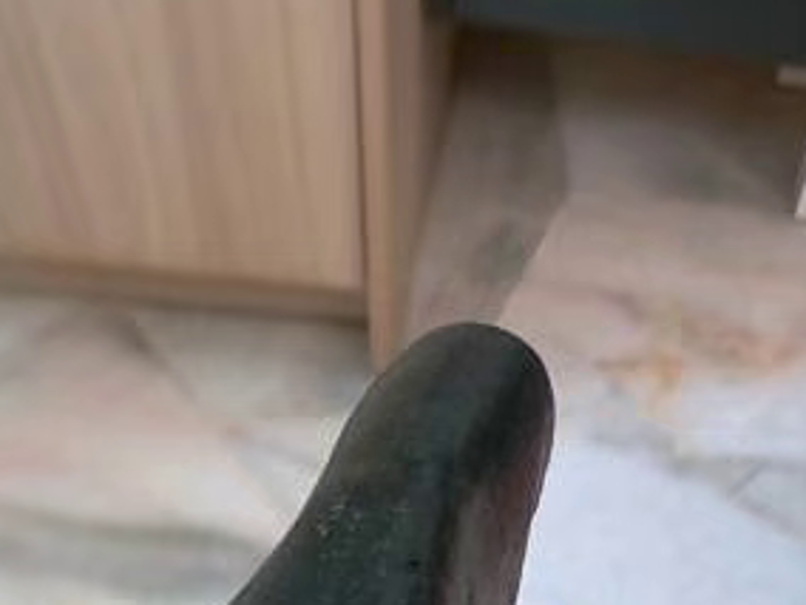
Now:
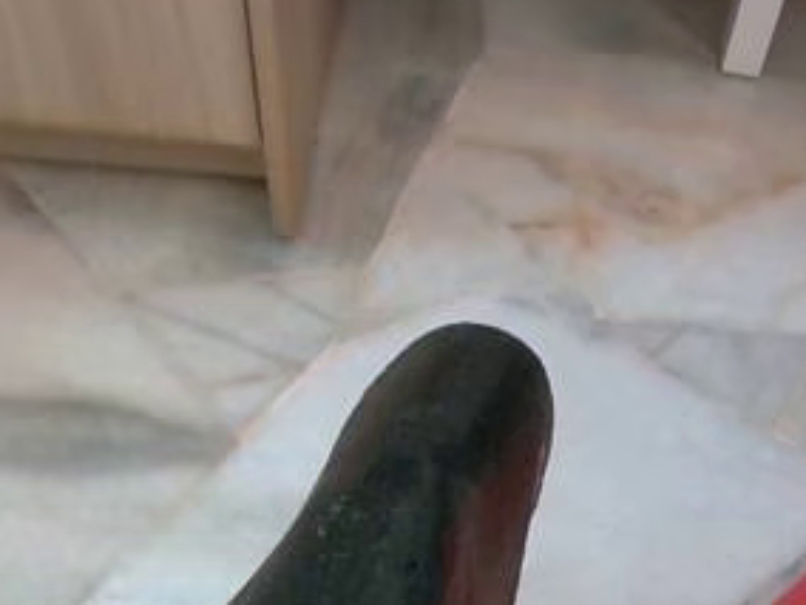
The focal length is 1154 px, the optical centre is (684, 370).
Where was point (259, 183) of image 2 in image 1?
[360, 323]
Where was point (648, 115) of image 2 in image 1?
[726, 259]
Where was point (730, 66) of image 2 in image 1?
[803, 213]
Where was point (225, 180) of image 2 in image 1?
[327, 321]
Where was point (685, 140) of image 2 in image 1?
[762, 283]
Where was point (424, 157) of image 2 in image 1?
[513, 299]
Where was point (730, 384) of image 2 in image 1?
out of view
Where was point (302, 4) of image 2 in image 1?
[408, 157]
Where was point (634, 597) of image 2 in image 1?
out of view
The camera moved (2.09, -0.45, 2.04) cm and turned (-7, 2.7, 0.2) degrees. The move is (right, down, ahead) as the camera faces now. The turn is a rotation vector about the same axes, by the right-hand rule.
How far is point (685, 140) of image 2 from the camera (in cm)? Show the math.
Same point in image 1: (762, 283)
Lens distortion: small
With the camera's turn undone = (762, 283) rotated by (7, -2.7, -0.2) degrees = (708, 139)
Disparity in x = 708 - 685 = 23 px
Pixels from centre = 708 - 684 = 24 px
Depth = (focal length * move right - pixels from centre * move ahead) / disparity = (1154 * 2.09 - 24 * 2.04) / 23 = (2411.86 - 48.96) / 23 = 2362.9 / 23 = 102.7 cm
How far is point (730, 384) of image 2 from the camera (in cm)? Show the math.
Same point in image 1: out of view, so can't triangulate
Depth by eye ~ 87.4 cm
